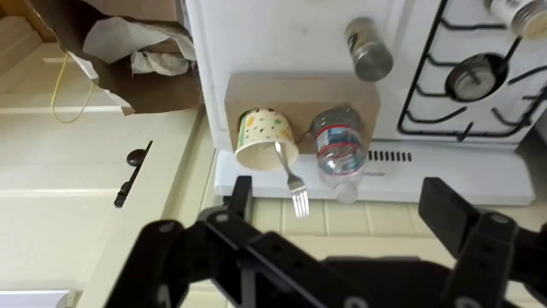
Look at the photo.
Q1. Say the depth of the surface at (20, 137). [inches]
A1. 40.0

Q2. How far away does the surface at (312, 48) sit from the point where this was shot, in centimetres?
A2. 46.7

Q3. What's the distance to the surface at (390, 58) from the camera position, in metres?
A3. 0.387

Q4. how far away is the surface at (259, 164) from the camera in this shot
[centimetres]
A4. 48.2

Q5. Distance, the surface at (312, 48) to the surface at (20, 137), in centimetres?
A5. 104.2

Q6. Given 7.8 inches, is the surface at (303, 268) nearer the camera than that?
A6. yes

